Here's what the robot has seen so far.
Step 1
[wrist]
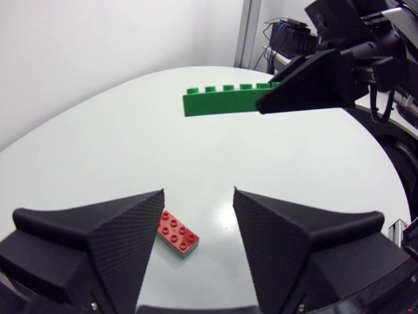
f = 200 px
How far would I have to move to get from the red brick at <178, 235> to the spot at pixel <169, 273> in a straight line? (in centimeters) 5.7
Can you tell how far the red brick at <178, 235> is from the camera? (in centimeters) 24.8
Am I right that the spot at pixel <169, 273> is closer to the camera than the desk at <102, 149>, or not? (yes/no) yes
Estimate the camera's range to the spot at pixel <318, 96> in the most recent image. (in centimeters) 13.2
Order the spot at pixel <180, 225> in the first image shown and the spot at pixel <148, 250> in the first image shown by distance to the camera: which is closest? spot at pixel <148, 250> in the first image shown
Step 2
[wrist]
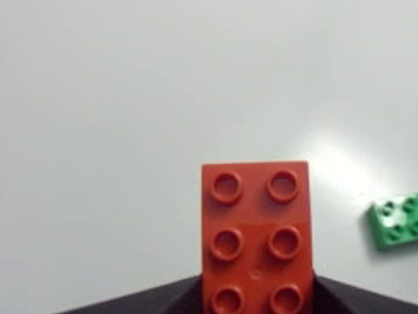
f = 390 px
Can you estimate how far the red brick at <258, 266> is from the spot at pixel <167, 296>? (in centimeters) 3.1
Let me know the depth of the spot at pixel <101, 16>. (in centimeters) 34.4
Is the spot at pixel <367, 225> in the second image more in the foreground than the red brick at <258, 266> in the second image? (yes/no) no
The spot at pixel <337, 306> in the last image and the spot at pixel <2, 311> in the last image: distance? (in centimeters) 23.6
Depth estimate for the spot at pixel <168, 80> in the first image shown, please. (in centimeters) 62.8
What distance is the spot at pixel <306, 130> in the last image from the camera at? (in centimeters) 27.7
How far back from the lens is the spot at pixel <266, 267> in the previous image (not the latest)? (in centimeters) 8.0
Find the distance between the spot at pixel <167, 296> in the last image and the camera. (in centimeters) 8.6
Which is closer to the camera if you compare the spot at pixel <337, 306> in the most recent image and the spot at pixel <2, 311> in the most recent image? spot at pixel <337, 306> in the most recent image
